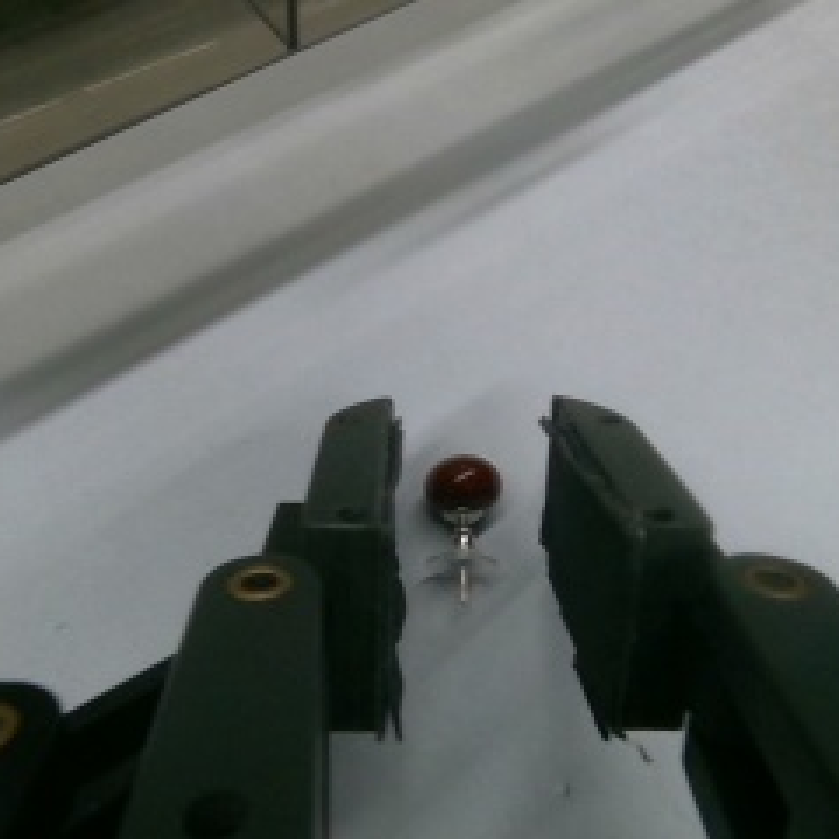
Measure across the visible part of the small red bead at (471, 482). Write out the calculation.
True size ≈ 1.1 cm
Edge pixels: (428, 482), (501, 482)
Apparent size = 501 − 428 = 73 px
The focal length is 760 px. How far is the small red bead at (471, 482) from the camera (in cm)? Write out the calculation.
Distance from the camera = focal length × true size / apparent size = 760 × 1.1 / 73 = 11.5 cm
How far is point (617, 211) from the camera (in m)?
0.15
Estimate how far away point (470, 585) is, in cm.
11.3
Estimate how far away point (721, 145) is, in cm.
15.7
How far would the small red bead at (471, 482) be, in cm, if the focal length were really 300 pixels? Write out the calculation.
Distance from the camera = focal length × true size / apparent size = 300 × 1.1 / 73 = 4.5 cm
